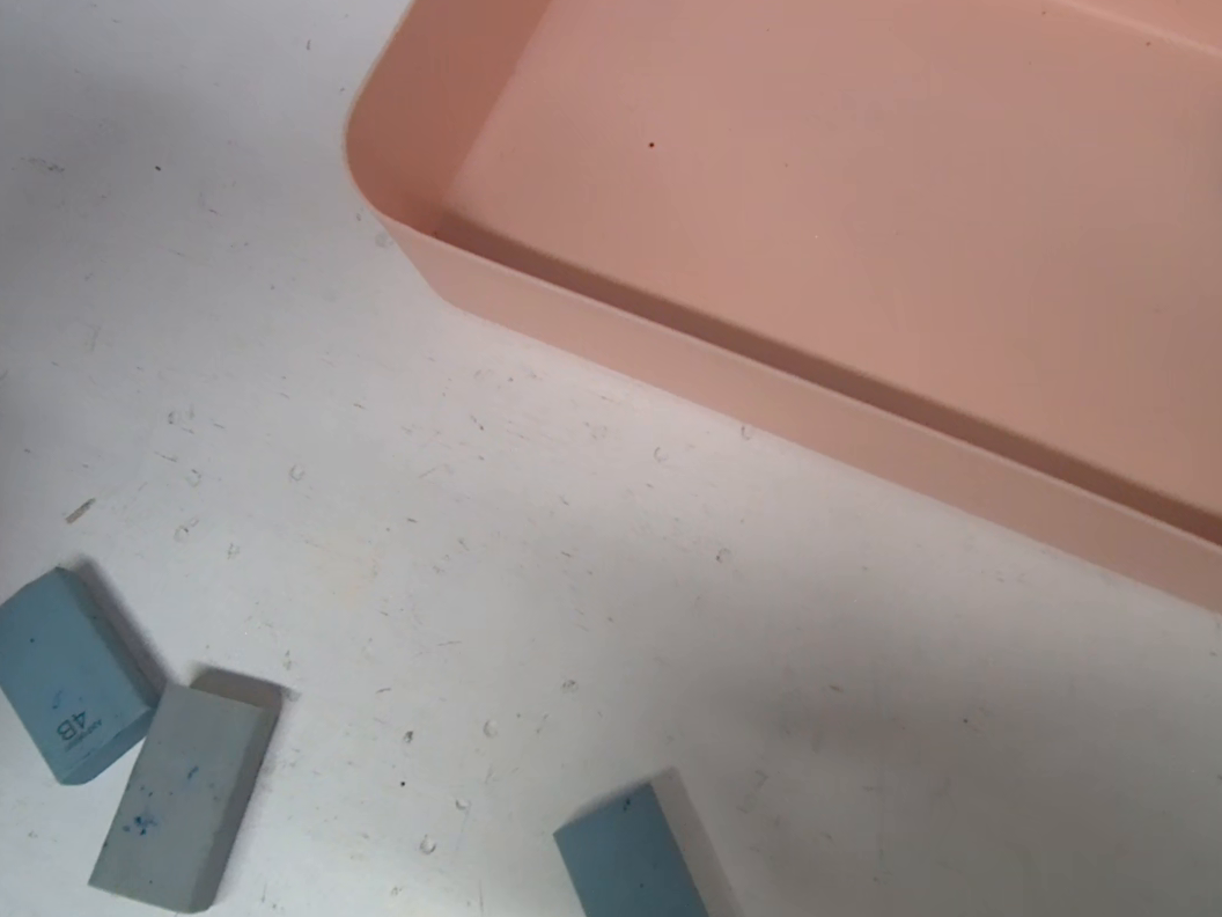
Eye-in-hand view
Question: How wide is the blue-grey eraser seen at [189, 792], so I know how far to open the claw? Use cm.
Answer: I'd estimate 2.7 cm.

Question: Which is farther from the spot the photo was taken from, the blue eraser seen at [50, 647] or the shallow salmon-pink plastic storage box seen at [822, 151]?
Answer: I'd go with the shallow salmon-pink plastic storage box.

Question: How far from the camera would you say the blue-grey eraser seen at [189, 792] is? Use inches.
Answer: Maybe 7.0 in.

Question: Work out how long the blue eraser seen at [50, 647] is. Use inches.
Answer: I'd guess 1.8 in.

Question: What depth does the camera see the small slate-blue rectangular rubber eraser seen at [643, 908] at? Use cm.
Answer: Depth: 17.4 cm.

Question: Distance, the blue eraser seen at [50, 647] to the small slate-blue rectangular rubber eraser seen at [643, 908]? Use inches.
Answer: 6.0 in

